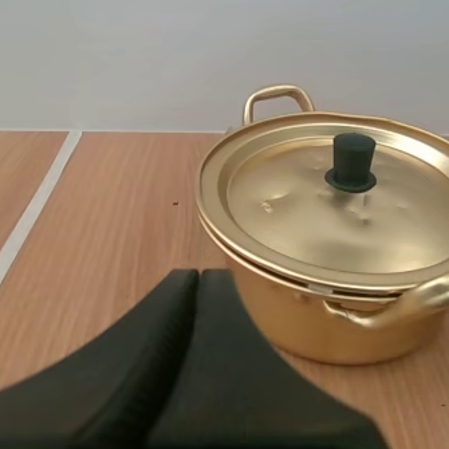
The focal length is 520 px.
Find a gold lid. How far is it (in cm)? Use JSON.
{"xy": [433, 217], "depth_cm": 26.6}
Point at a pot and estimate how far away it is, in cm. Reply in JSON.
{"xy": [357, 224], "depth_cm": 25.8}
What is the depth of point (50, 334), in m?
0.289
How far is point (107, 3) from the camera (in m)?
0.437
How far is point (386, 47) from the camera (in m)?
0.461
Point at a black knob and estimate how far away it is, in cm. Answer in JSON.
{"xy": [350, 176], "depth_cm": 27.7}
